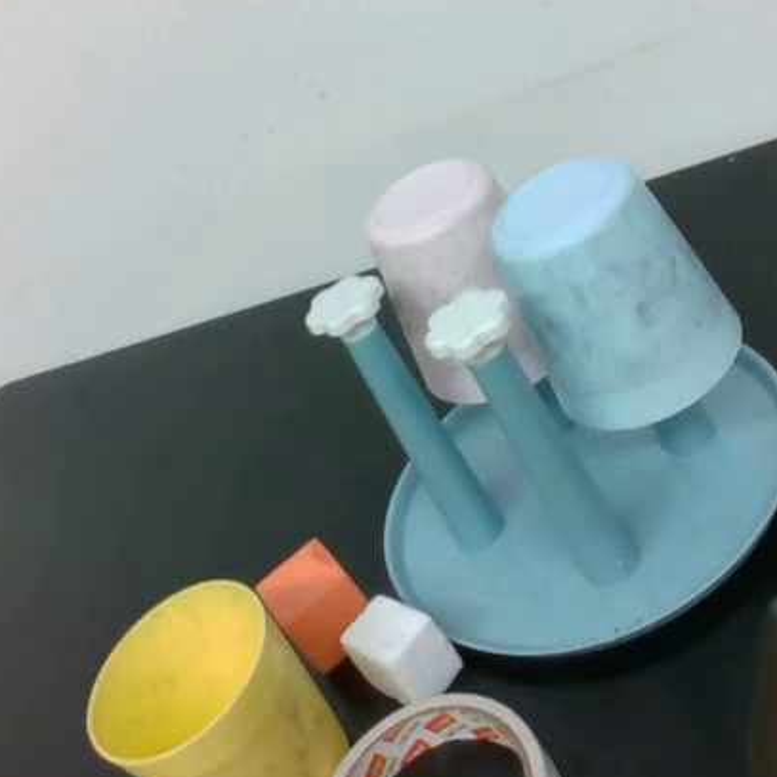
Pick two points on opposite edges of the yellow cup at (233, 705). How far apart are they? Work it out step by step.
Real span ≈ 6.3 cm
Endpoints: (130, 772), (301, 662)
Span in the image = sqrt((301 - 130)^2 + (772 - 662)^2) = 203 px
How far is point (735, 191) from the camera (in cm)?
53.9
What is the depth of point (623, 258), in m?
0.353
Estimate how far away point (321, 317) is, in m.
0.390
